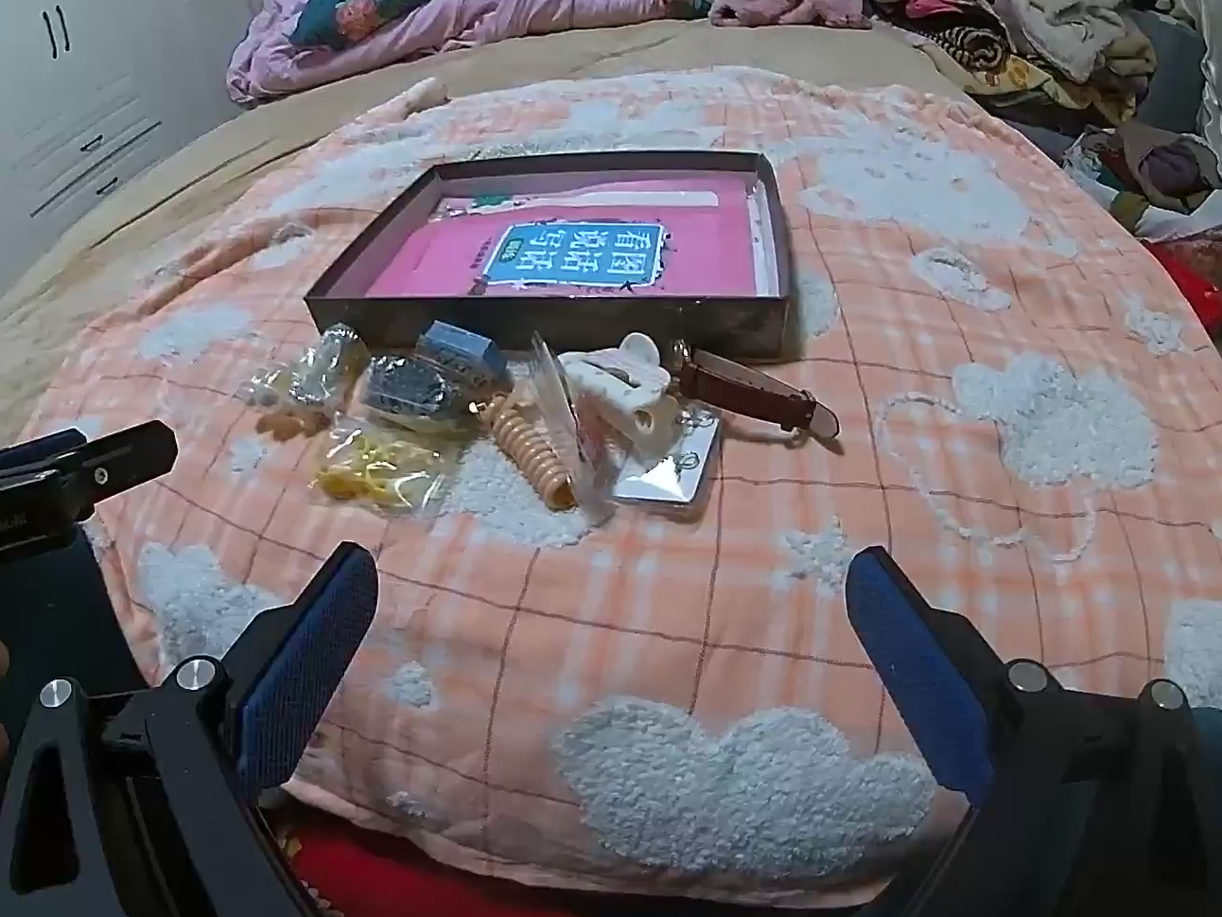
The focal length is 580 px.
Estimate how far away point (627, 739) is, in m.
0.192
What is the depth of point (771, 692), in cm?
19.4
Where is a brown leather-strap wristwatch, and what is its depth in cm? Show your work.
Position in the image: (719, 381)
Endpoints: (672, 364), (839, 428)
Size in the image = sqrt((839 - 672)^2 + (428 - 364)^2) = 179 px
Real size: about 8.8 cm
Distance = focal length * real size / size in the image = 580 * 8.8 / 179 = 28.5 cm
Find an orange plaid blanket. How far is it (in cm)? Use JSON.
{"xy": [645, 702], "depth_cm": 19.8}
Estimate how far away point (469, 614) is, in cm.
22.7
